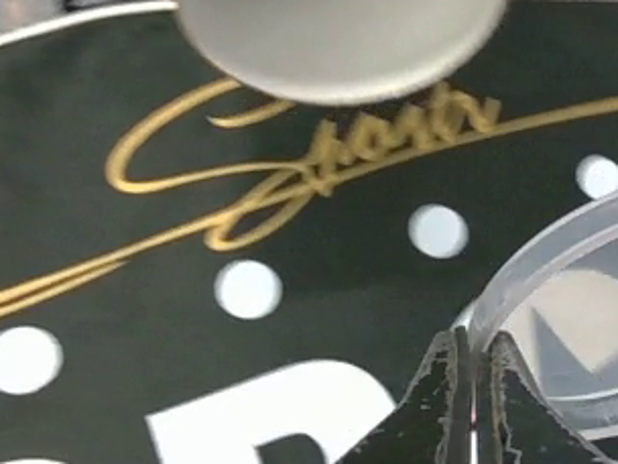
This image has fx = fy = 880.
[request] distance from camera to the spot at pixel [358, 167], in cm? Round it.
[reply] 30 cm.
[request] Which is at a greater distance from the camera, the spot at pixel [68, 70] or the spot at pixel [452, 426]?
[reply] The spot at pixel [68, 70].
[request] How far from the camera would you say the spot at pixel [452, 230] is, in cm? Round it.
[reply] 30 cm.
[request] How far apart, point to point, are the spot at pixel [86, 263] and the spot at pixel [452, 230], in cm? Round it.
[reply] 12 cm.
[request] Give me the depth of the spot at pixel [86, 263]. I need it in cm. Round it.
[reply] 30 cm.
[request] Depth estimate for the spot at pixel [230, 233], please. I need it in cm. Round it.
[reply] 30 cm.
